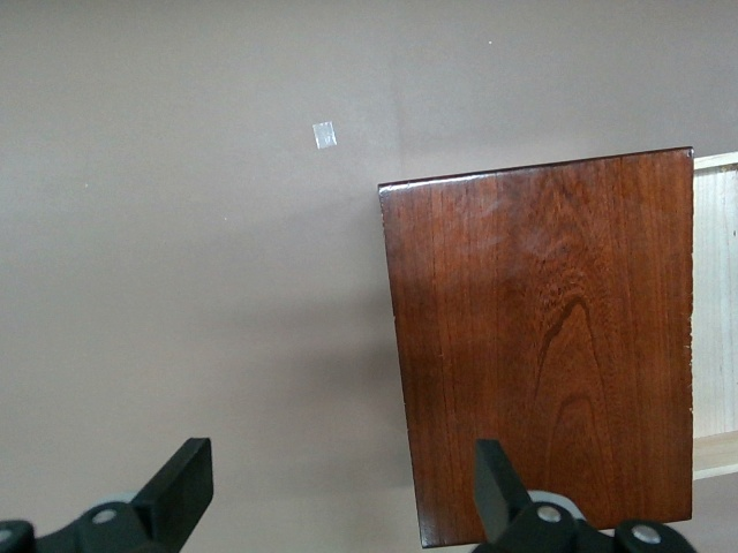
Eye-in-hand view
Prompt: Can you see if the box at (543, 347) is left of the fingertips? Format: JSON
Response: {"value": false}

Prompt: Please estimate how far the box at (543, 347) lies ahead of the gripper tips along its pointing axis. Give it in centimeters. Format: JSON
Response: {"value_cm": 22.0}

